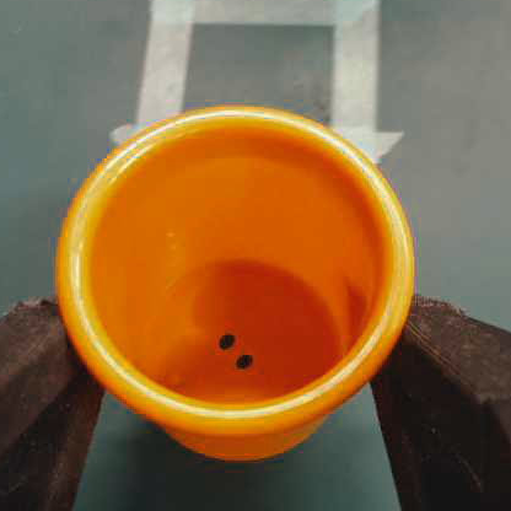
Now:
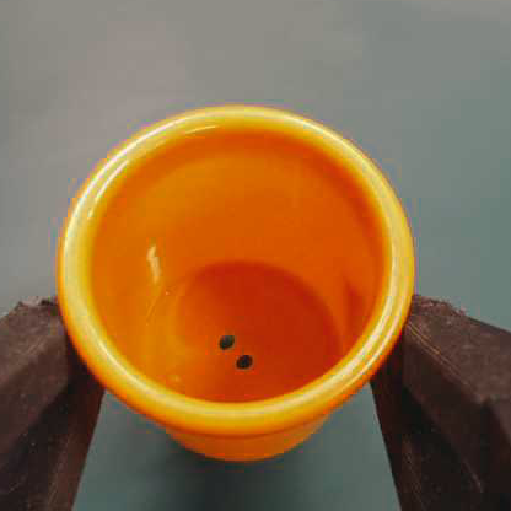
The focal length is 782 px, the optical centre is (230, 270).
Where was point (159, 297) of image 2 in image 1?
moved
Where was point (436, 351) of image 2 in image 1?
on the gripper
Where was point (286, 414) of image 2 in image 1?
moved
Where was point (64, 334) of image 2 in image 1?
on the gripper
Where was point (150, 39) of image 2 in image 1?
out of view
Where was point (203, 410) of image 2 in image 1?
moved
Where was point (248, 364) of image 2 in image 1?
moved
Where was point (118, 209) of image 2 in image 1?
moved
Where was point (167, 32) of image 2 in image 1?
out of view
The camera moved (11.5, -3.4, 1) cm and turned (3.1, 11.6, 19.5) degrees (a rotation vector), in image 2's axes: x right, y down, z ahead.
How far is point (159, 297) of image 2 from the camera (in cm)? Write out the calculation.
In image 1: it moved, so can't triangulate
Estimated depth: about 15.9 cm
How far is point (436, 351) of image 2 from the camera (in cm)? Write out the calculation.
In image 1: it moves with the camera, so can't triangulate
Estimated depth: about 10.3 cm
